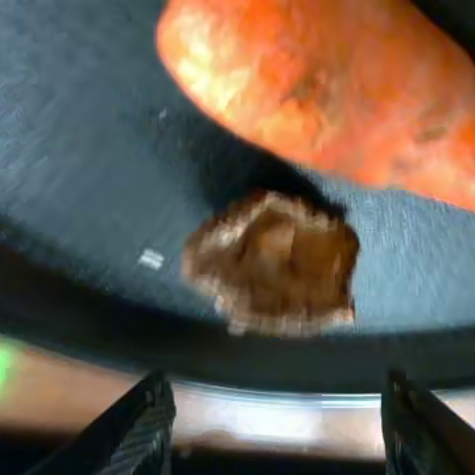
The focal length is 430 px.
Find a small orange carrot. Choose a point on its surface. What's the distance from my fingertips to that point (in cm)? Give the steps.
Where the fingertips would meet: at (276, 390), depth ≈ 9.5 cm
Small orange carrot: at (337, 79), depth ≈ 6.7 cm
Ahead = object depth − fingertip depth = 6.7 − 9.5 = -2.8 cm
Right of the fingertips ≈ 1.0 cm
Down from the fingertips ≈ -5.8 cm
Total distance = √(ahead² + right² + down²) = √((-2.8)² + 1.0² + (-5.8)²) = 6.5 cm
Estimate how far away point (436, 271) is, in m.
0.144
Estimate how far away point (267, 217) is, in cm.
10.0
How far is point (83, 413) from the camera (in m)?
0.201
